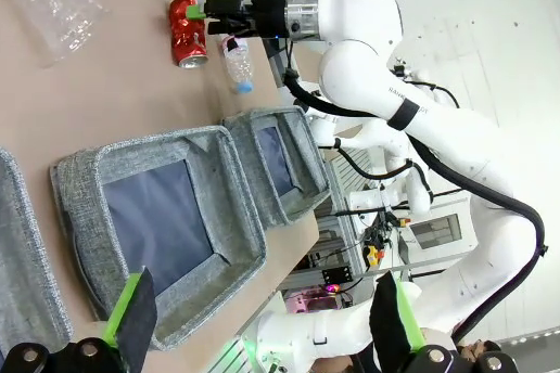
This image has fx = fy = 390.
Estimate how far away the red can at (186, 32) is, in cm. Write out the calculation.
Real size ≈ 5.4 cm
Edges: (172, 33), (204, 31)
Apparent size = √((204 − 172)² + (33 − 31)²) = 32 px
Distance from the camera = focal length × real size / apparent size = 390 × 5.4 / 32 = 65.8 cm
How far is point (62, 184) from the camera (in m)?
0.38
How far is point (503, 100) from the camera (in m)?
2.91
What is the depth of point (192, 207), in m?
0.59
